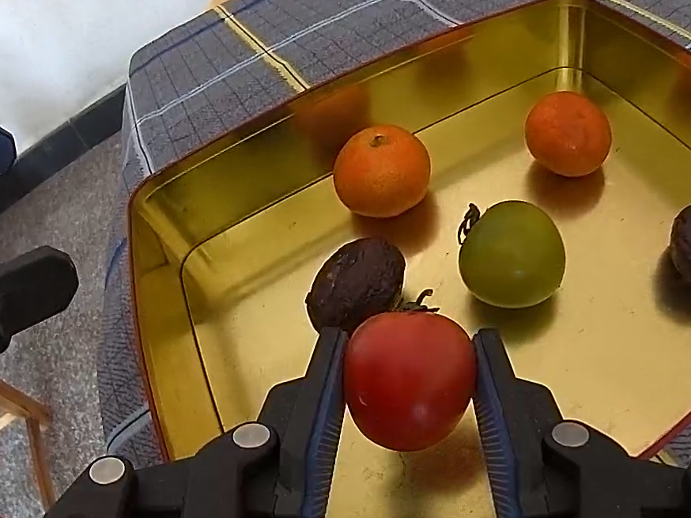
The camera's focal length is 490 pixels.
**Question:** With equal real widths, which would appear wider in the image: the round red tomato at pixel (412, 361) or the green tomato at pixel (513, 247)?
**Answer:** The round red tomato.

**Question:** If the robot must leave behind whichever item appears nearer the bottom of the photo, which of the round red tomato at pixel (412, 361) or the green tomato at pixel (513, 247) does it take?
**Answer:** The green tomato.

